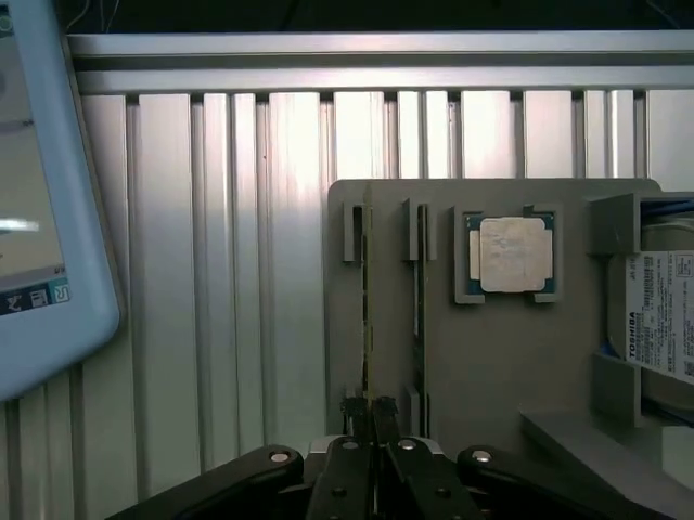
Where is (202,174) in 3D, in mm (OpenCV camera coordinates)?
(-89, -56, 266)

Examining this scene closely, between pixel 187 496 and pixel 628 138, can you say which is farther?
pixel 628 138

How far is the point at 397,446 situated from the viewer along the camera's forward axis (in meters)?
0.108

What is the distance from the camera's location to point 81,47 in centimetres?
25.9

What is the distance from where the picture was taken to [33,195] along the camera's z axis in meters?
0.228

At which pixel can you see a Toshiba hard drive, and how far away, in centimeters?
(664, 314), 21.0 centimeters

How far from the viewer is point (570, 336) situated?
0.261 meters

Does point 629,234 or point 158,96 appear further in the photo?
point 158,96

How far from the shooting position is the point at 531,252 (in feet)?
0.811

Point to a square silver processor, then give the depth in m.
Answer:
(511, 255), 0.247 m

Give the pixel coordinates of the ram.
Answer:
(367, 314)

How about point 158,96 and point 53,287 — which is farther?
point 158,96

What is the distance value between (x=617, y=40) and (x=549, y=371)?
8.45 inches

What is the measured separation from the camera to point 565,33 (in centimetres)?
26.9

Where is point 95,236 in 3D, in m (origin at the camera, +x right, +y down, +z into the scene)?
(-0.136, -0.016, 0.231)

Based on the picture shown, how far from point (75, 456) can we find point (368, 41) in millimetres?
317

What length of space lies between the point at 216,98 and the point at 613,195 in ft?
0.831

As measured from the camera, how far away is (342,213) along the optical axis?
10.17 inches

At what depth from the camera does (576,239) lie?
261 mm

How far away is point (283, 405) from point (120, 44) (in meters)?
0.244
